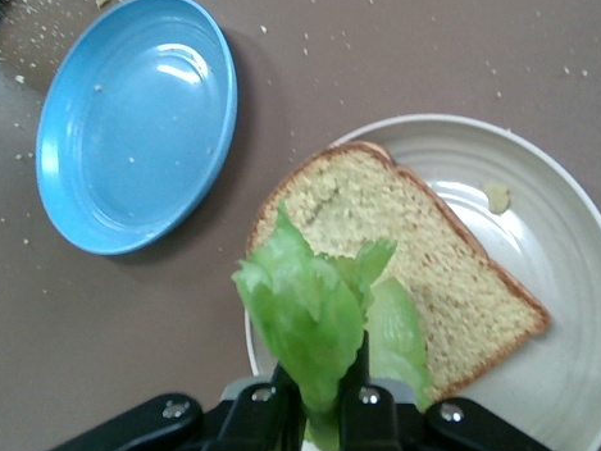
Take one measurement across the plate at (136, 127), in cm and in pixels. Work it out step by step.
Actual size ≈ 19.6 cm
Edges: (77, 244), (197, 4)
Size in the image = √((197 - 77)² + (244 - 4)²) = 268 px
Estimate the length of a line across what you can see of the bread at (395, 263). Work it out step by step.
Actual size ≈ 14.4 cm
Edges: (288, 176), (508, 354)
Size in the image = √((508 - 288)² + (354 - 176)²) = 283 px
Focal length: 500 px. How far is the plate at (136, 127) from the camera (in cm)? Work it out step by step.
Distance from the camera = focal length · actual size / size in the image = 500 · 19.6 / 268 = 36.6 cm
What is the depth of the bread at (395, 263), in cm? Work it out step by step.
Distance from the camera = focal length · actual size / size in the image = 500 · 14.4 / 283 = 25.4 cm
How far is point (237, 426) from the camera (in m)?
0.106
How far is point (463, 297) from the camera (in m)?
0.238
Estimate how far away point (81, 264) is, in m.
0.391
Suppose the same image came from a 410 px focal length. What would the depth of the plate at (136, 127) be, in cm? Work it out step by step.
Distance from the camera = focal length · actual size / size in the image = 410 · 19.6 / 268 = 30.0 cm
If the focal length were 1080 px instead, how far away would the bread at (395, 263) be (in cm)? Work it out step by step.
Distance from the camera = focal length · actual size / size in the image = 1080 · 14.4 / 283 = 55.0 cm
